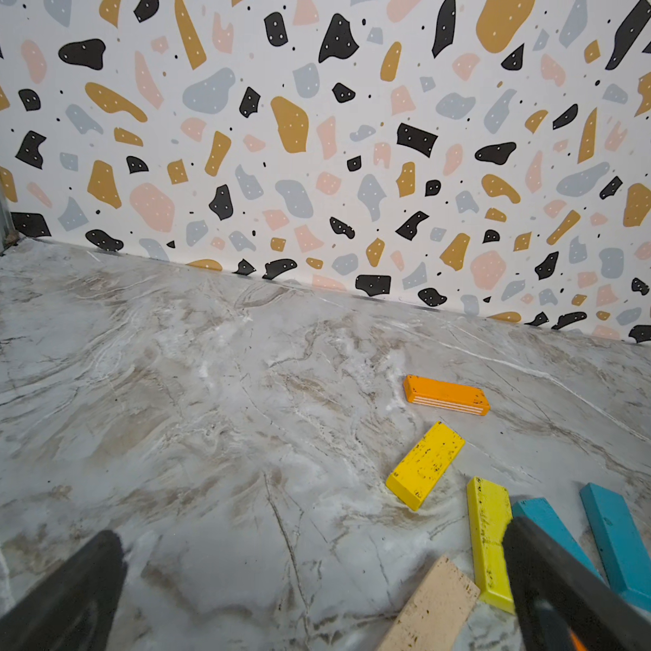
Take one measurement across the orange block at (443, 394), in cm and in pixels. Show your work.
Real span ≈ 9.0 cm
Edges: (404, 387), (487, 402)
Span in the image = √((487 - 404)² + (402 - 387)²) = 84 px
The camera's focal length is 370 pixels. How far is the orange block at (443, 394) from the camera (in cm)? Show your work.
Depth = focal length × real span / span in the image = 370 × 9.0 / 84 = 39.6 cm
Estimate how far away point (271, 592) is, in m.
0.23
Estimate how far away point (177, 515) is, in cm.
25.0
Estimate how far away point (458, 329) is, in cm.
51.7
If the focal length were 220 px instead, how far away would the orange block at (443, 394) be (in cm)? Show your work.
Depth = focal length × real span / span in the image = 220 × 9.0 / 84 = 23.6 cm
